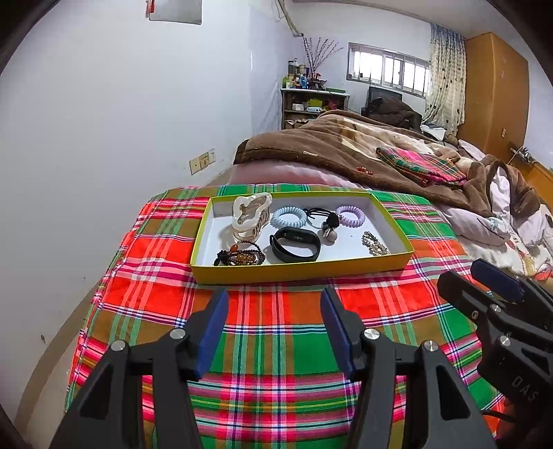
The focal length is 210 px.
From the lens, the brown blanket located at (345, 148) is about 66.0 cm away.
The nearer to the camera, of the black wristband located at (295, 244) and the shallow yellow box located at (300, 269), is the shallow yellow box.
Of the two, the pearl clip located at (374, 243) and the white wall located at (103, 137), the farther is the white wall.
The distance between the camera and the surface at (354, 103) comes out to 206.5 cm.
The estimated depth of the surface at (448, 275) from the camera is 9.9 cm.
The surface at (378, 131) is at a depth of 97.7 cm.
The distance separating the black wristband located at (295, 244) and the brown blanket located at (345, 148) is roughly 53.7 cm.
